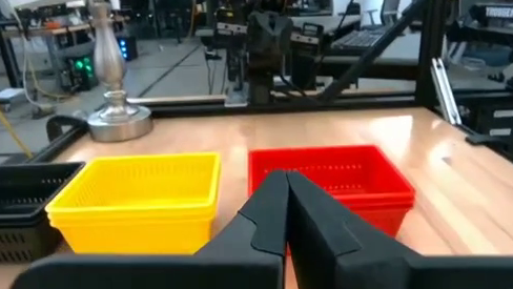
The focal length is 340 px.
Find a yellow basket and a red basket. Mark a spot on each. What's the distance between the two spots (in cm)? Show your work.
Yellow basket: pixel (103, 224), depth ≈ 30.3 cm
Red basket: pixel (352, 171), depth ≈ 40.3 cm
Difference across the image ≈ 25.4 cm
Depth difference = 40.3 - 30.3 = 10.0 cm
Total distance = √(difference across the image² + depth difference²) = √(25.4² + 10.0²) = 27.3 cm
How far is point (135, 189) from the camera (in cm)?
40.9
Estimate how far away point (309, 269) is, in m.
0.07
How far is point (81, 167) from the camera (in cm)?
39.4
